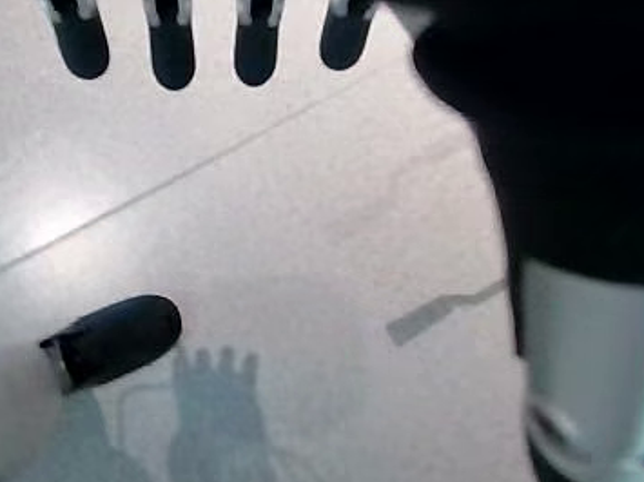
<question>How much distance lies between the surface at (118, 412) and the surface at (292, 283), point to point?
1: 217 mm
2: 51 mm
3: 83 mm
4: 134 mm</question>
<answer>1</answer>
<question>How far off is the surface at (367, 136) from the surface at (381, 310)?
1: 63 mm
2: 112 mm
3: 199 mm
4: 36 mm</question>
<answer>3</answer>
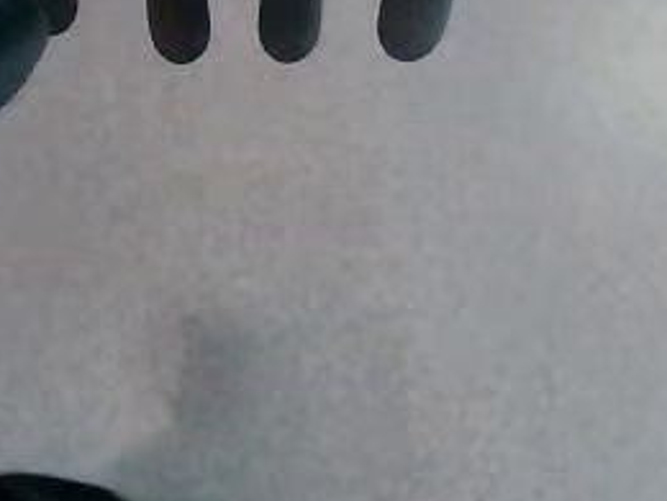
<question>How much distance lies between the surface at (665, 191) and the surface at (540, 224), point to point?
1: 428 mm
2: 213 mm
3: 105 mm</question>
<answer>3</answer>
<question>How far off is the surface at (591, 422) from the surface at (414, 19)?
1: 491 mm
2: 2255 mm
3: 1052 mm
4: 4832 mm</question>
<answer>1</answer>
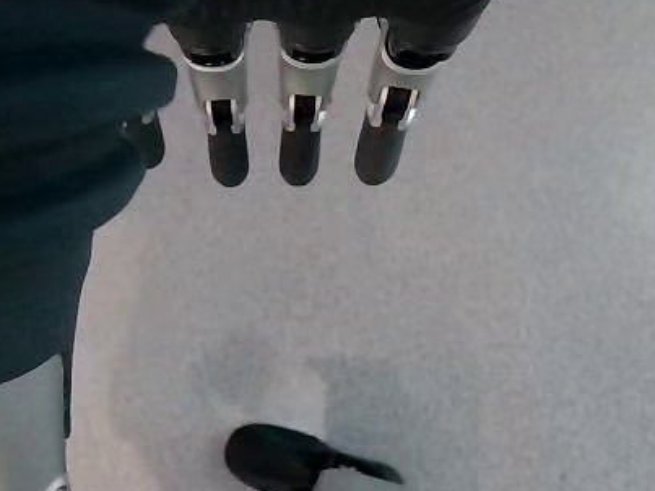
<question>How much distance lies between the surface at (277, 5) and the surface at (415, 251), point to point?
1: 1197 mm
2: 564 mm</question>
<answer>2</answer>
<question>How far off is the surface at (460, 376) from the surface at (317, 108)?
1: 1052 mm
2: 2312 mm
3: 5079 mm
4: 479 mm</question>
<answer>4</answer>
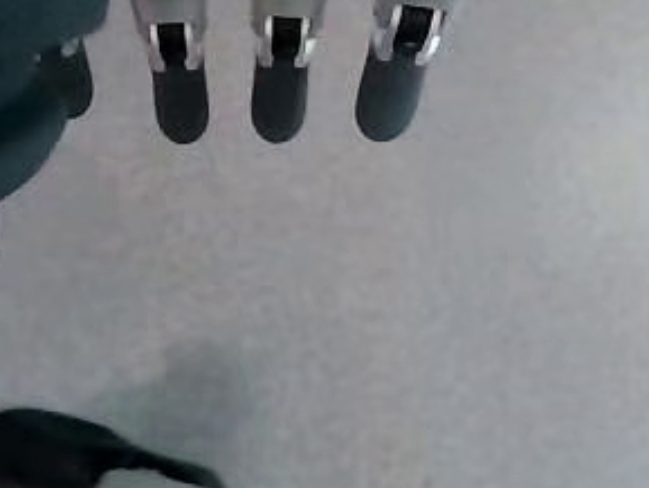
<question>How much distance lies between the surface at (39, 79) and the surface at (405, 230), point to point?
1: 964 mm
2: 563 mm
3: 1650 mm</question>
<answer>2</answer>
<question>How far off is the surface at (385, 405) from the surface at (5, 441)?
1: 175 mm
2: 296 mm</question>
<answer>2</answer>
